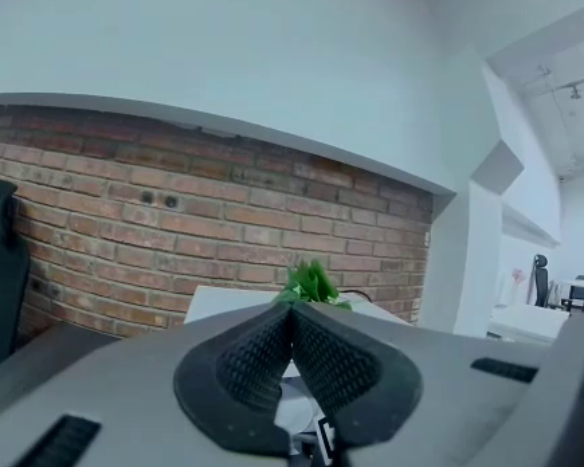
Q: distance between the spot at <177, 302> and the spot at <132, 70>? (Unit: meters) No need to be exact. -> 0.66 meters
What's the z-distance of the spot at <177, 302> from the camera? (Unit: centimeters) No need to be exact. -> 54 centimeters
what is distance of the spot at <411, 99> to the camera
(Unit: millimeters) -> 631 millimeters
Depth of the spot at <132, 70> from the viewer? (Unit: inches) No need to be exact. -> 13 inches
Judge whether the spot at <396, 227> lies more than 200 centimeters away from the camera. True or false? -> false
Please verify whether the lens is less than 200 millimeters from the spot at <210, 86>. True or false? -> false
